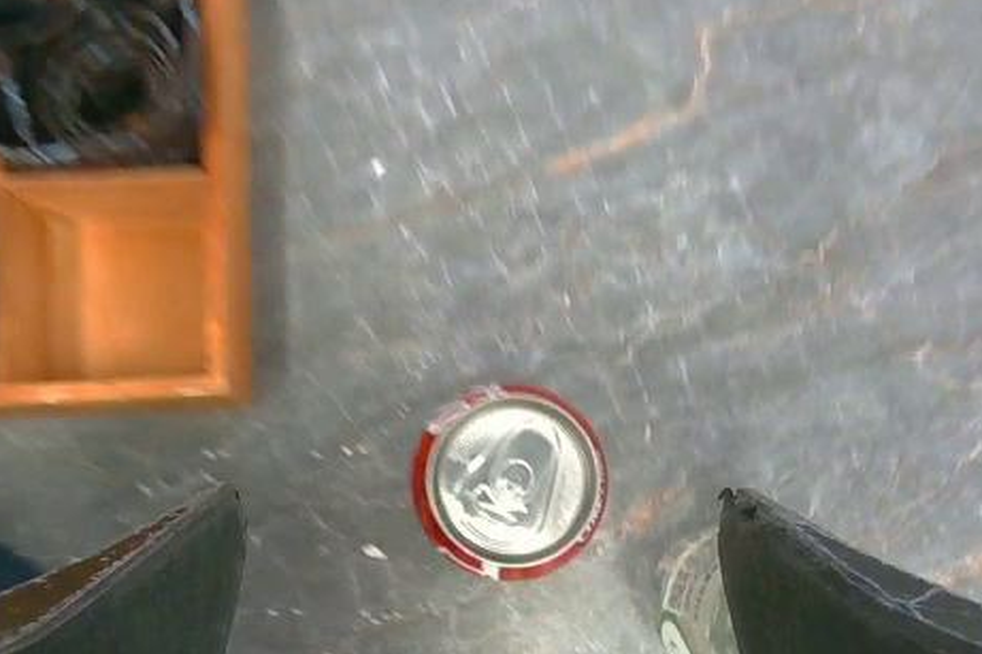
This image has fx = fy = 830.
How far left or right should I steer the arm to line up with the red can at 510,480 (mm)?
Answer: right 8 mm
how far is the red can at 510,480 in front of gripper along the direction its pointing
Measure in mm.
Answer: around 69 mm
